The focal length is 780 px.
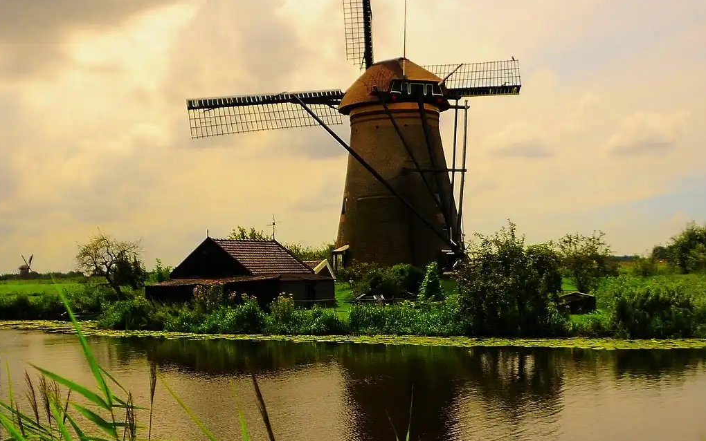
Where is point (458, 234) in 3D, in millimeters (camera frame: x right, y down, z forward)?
(3540, 506, 27646)

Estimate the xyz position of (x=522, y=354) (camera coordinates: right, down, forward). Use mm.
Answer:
(3168, 2568, 15358)

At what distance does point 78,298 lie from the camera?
2857cm

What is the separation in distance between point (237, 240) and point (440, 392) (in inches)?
635

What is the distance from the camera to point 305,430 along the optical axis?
28.7 feet

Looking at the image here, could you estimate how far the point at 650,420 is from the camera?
9.45m

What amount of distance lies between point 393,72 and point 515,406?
64.4 ft

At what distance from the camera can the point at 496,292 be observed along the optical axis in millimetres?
18358

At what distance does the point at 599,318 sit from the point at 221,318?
32.0 ft

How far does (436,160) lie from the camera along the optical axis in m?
28.4

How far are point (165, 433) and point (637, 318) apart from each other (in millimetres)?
12181

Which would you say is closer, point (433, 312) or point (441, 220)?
point (433, 312)

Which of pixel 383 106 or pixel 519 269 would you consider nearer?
pixel 519 269

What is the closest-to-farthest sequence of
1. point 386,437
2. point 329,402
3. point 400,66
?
point 386,437 < point 329,402 < point 400,66

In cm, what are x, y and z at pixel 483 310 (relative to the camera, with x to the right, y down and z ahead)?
(294, 207, 1851)

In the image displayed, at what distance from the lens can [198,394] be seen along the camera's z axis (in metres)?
11.1

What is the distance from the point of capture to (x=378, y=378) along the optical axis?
1246 centimetres

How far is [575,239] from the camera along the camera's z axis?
30.5 metres

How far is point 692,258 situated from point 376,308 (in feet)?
54.2

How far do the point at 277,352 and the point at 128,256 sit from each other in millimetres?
20014

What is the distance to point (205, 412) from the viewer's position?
9821 millimetres

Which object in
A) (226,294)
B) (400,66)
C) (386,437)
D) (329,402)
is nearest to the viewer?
(386,437)

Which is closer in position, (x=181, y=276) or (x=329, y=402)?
(x=329, y=402)
